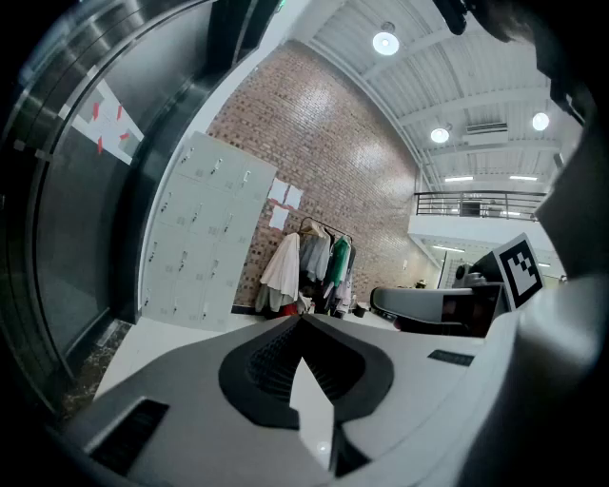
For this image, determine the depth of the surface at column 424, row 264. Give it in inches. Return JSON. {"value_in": 222.3}
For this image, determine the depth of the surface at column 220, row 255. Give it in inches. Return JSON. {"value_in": 47.6}
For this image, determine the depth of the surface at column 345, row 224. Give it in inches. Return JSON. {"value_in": 101.2}
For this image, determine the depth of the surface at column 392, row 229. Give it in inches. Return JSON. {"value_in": 140.6}
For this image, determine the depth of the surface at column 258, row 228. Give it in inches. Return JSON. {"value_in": 70.1}
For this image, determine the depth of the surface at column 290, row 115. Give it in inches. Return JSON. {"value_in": 69.5}
